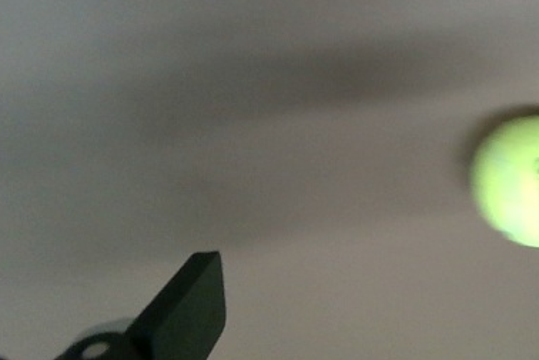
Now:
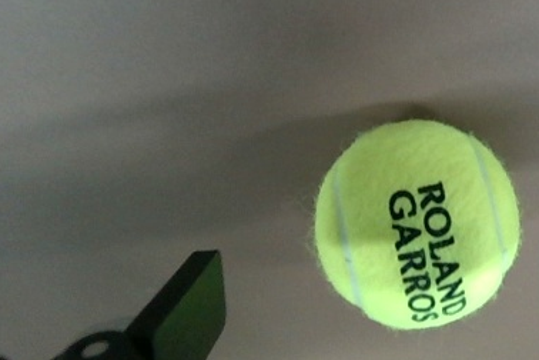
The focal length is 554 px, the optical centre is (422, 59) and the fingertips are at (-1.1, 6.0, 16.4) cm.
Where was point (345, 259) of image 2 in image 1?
[507, 199]
